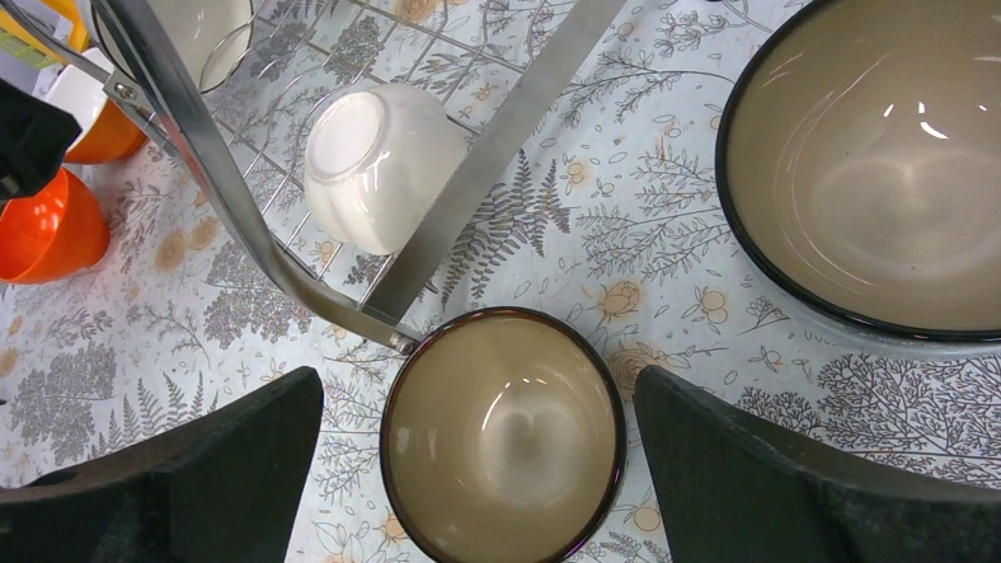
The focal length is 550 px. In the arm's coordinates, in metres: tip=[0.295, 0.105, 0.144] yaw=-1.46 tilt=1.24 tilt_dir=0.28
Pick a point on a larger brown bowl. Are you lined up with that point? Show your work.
Larger brown bowl: at (882, 167)
Spot straight below the gripper: (595, 425)
Error right in the image ≈ 0.124 m
Error up in the image ≈ 0.089 m
Image right, in the arm's axes = (cos(yaw), sin(yaw)) = (cos(-1.46), sin(-1.46)) = (0.111, -0.994)
Image up, in the arm's axes = (-sin(yaw), cos(yaw)) = (0.994, 0.111)
Move = error right · image right + error up · image up = 0.124 · (0.111, -0.994) + 0.089 · (0.994, 0.111) = (0.102, -0.113) m
New position = tip + move = (0.295, 0.105) + (0.102, -0.113) = (0.397, -0.008) m
Distance to move = √(0.102² + (-0.113)²) = 0.152 m
Lined up (within 0.02 m)? 0.152 ≥ 0.02, so no
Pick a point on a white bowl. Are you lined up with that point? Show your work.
White bowl: at (374, 158)
Spot straight below the gripper: (595, 425)
Error right in the image ≈ -0.082 m
Error up in the image ≈ 0.127 m
Image right, in the arm's axes = (cos(yaw), sin(yaw)) = (cos(-1.46), sin(-1.46)) = (0.111, -0.994)
Image up, in the arm's axes = (-sin(yaw), cos(yaw)) = (0.994, 0.111)
Move = error right · image right + error up · image up = -0.082 · (0.111, -0.994) + 0.127 · (0.994, 0.111) = (0.117, 0.096) m
New position = tip + move = (0.295, 0.105) + (0.117, 0.096) = (0.412, 0.201) m
Distance to move = √(0.117² + 0.096²) = 0.151 m
Lined up (within 0.02 m)? 0.151 ≥ 0.02, so no
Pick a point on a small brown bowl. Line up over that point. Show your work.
Small brown bowl: at (502, 439)
Spot straight below the gripper: (595, 425)
Error right in the image ≈ -0.052 m
Error up in the image ≈ -0.001 m
Image right, in the arm's axes = (cos(yaw), sin(yaw)) = (cos(-1.46), sin(-1.46)) = (0.111, -0.994)
Image up, in the arm's axes = (-sin(yaw), cos(yaw)) = (0.994, 0.111)
Move = error right · image right + error up · image up = -0.052 · (0.111, -0.994) + (-0.001) · (0.994, 0.111) = (-0.007, 0.052) m
New position = tip + move = (0.295, 0.105) + (-0.007, 0.052) = (0.288, 0.157) m
Distance to move = √((-0.007)² + 0.052²) = 0.052 m
Lined up to begin with (within 0.02 m)? 0.052 ≥ 0.02, so no
